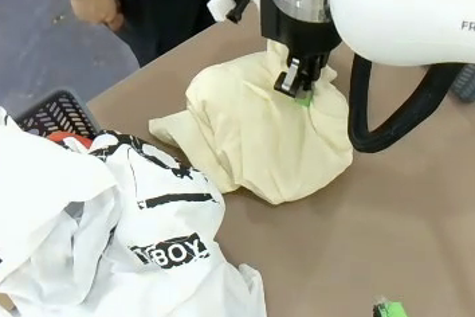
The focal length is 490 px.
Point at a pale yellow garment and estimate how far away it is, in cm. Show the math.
Location: (246, 134)
Edge pixels: (208, 67), (325, 184)
Size in pixels = √((325 − 208)² + (184 − 67)²) = 165 px
Actual size ≈ 21.3 cm
Depth = focal length × actual size / size in pixels = 490 × 21.3 / 165 = 63.3 cm
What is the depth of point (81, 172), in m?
0.42
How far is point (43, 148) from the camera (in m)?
0.44
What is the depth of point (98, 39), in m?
1.79
